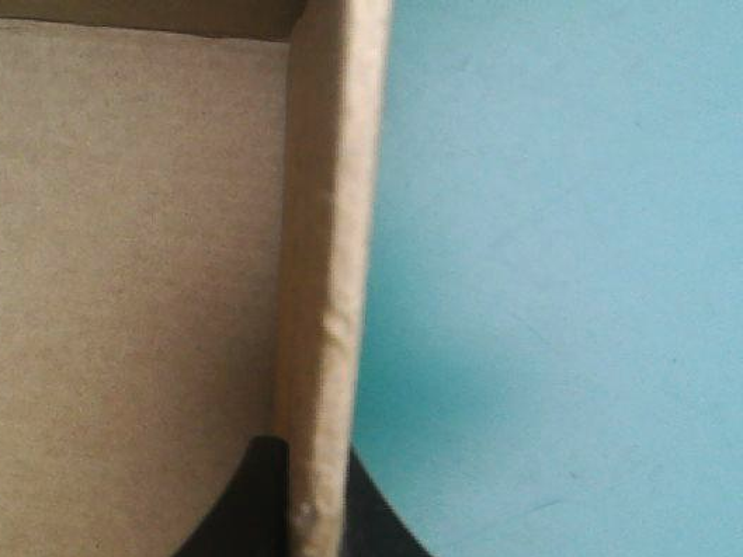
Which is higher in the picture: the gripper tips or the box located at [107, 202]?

The box located at [107, 202]

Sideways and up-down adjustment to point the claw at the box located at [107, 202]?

Left 49 mm, up 35 mm

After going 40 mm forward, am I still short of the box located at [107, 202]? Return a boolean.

True

